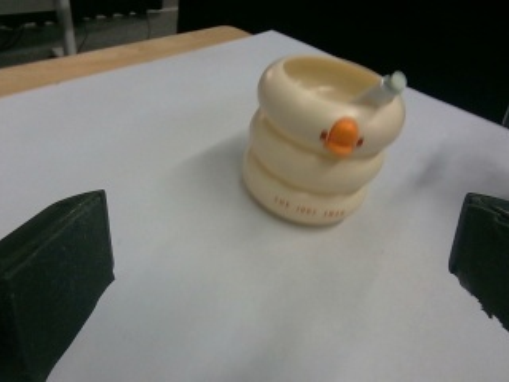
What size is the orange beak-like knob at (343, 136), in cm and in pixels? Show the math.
True span ≈ 2.2 cm
Opposite edges: (327, 150), (357, 126)
Apparent span = √((357 − 327)² + (150 − 126)²) = 38 px
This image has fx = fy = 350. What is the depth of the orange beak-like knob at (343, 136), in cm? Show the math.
Depth = focal length × true span / apparent span = 350 × 2.2 / 38 = 20.3 cm
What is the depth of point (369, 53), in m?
1.125
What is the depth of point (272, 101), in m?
0.219
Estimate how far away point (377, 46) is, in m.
1.100
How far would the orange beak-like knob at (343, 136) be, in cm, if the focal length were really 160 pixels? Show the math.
Depth = focal length × true span / apparent span = 160 × 2.2 / 38 = 9.3 cm
